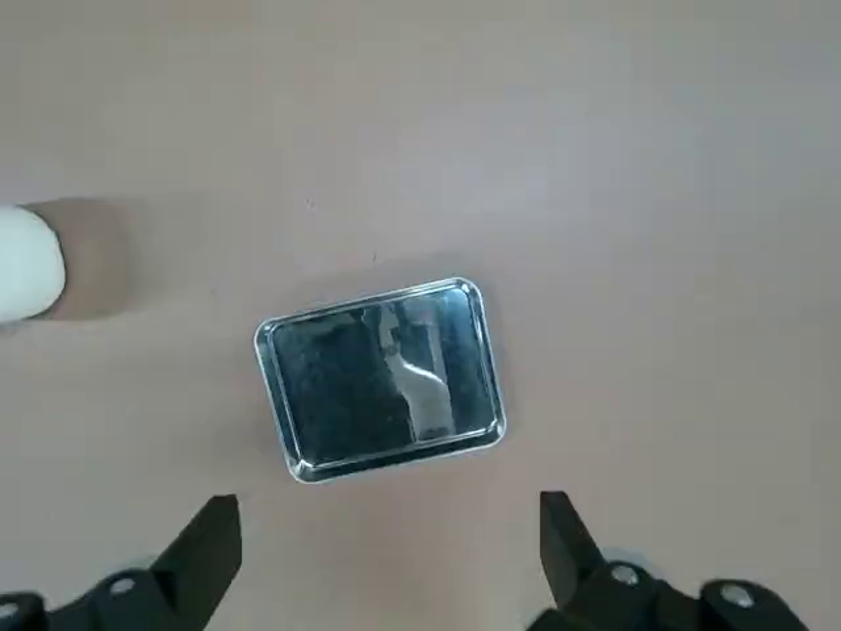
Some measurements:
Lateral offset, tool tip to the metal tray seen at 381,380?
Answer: My estimate is 4.1 cm left.
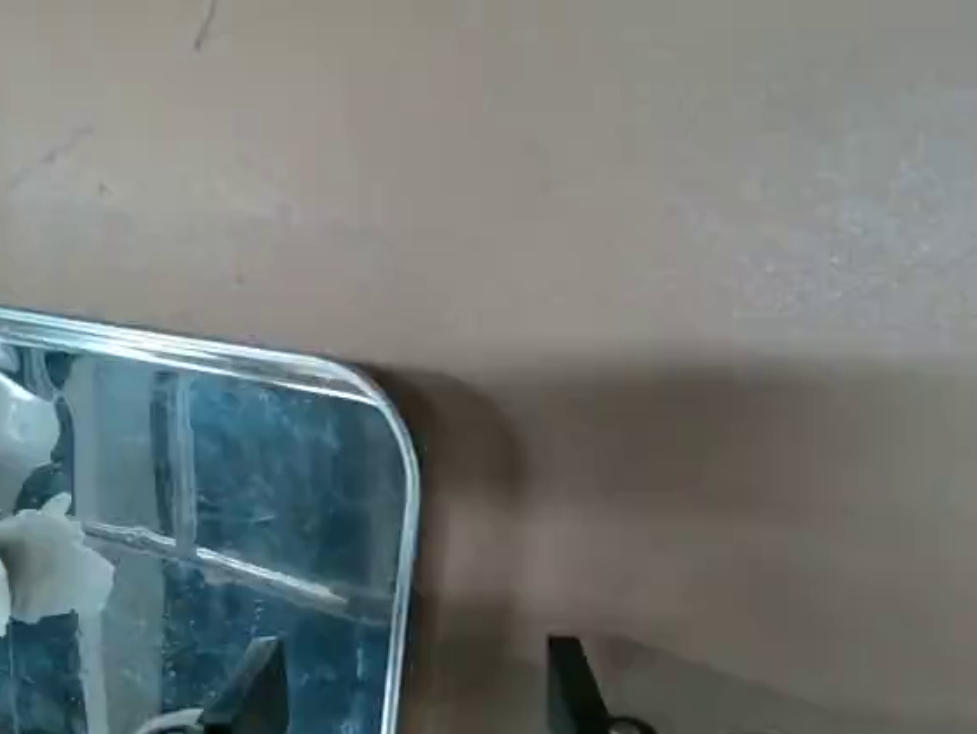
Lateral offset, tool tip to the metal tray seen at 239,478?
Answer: My estimate is 5.3 cm left.
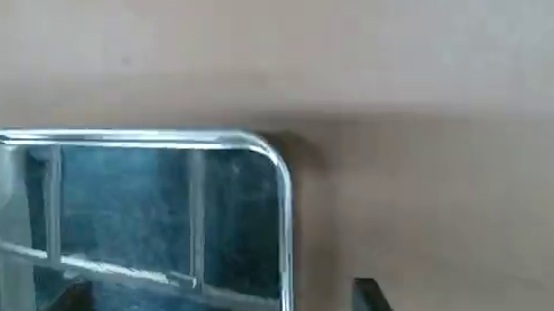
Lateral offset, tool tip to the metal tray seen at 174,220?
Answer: My estimate is 3.8 cm left.
